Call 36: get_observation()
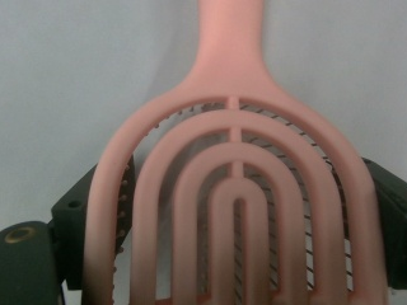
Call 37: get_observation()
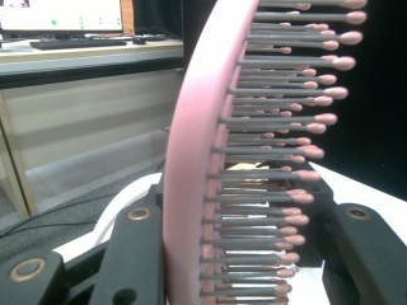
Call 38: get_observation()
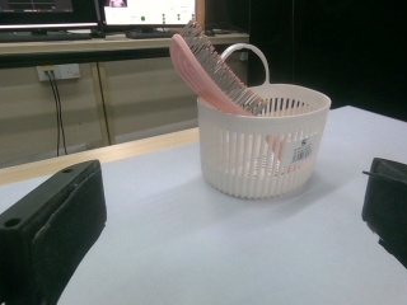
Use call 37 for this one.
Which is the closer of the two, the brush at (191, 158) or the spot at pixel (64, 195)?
The brush at (191, 158), it seems.
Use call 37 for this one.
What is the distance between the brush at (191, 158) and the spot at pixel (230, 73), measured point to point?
They're about 0.021 m apart.
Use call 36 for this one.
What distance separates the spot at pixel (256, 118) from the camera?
About 0.069 m from the camera.
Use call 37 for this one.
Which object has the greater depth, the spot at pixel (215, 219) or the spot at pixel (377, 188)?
The spot at pixel (377, 188) is more distant.
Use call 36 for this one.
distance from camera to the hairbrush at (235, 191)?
Maybe 0.064 m.
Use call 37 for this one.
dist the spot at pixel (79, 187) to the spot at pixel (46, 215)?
Around 0.244 m.
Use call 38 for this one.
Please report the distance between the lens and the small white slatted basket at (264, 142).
Around 0.272 m.
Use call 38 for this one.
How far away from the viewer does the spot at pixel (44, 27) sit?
1.466 m.
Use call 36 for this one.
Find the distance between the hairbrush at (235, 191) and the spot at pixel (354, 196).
Somewhere around 0.030 m.
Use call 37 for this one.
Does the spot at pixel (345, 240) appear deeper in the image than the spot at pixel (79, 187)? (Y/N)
N.
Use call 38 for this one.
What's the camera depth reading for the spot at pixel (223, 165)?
Close to 0.302 m.
